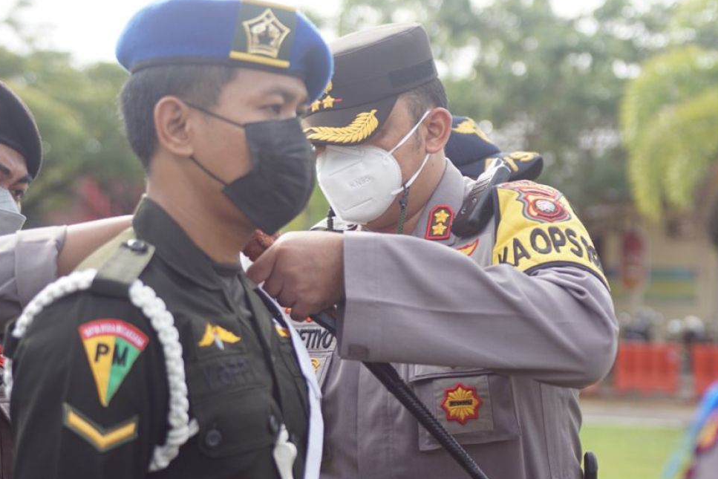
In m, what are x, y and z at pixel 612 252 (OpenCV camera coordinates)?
(6.70, 0.33, 24.56)

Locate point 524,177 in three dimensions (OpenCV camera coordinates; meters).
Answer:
(0.49, -0.18, 2.78)

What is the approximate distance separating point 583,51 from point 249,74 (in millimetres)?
18675

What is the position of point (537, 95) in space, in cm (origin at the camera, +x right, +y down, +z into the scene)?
(369, -298, 1926)

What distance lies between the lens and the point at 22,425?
160cm

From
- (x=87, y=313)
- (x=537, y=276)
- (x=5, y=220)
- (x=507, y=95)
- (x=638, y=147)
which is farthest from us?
(x=507, y=95)

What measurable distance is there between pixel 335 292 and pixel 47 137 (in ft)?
57.3

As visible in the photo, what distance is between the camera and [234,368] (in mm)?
1799

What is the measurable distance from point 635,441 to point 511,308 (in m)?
10.4

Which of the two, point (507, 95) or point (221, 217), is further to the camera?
point (507, 95)

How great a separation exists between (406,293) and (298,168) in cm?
37

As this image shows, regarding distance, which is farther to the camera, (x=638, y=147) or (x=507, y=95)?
(x=507, y=95)

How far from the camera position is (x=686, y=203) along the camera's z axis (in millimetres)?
14397

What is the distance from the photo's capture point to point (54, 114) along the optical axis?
60.1 ft

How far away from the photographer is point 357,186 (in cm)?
264

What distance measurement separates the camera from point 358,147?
2.67 metres

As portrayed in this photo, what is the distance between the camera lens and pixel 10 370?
5.62 ft

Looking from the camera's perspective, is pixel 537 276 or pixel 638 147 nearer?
pixel 537 276

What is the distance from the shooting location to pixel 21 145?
2.77m

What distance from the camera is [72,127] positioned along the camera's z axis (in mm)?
18757

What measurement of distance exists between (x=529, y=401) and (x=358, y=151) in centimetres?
84

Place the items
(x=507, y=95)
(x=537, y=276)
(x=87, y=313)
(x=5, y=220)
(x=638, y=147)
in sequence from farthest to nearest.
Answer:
(x=507, y=95), (x=638, y=147), (x=5, y=220), (x=537, y=276), (x=87, y=313)

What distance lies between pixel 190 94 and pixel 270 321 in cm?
54
